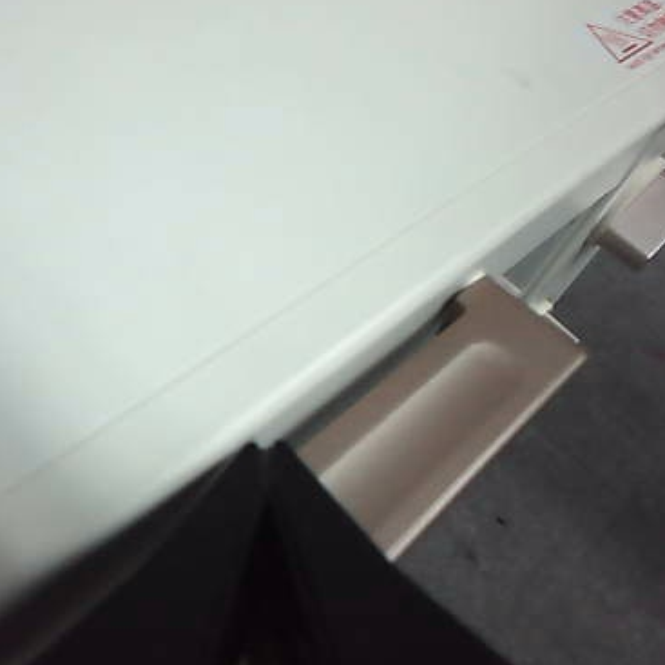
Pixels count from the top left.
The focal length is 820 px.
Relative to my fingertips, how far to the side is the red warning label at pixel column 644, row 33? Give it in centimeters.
Right by 10.5 centimetres.
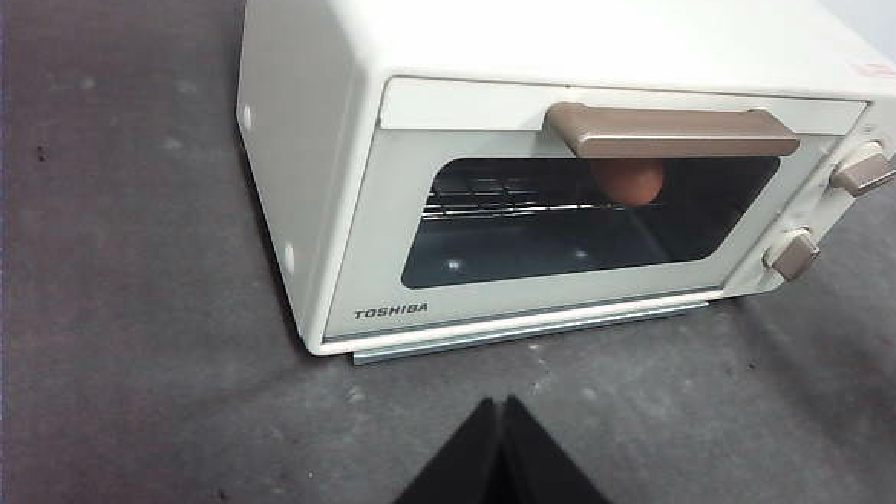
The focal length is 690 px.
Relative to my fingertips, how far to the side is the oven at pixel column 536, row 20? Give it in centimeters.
Right by 1.5 centimetres.
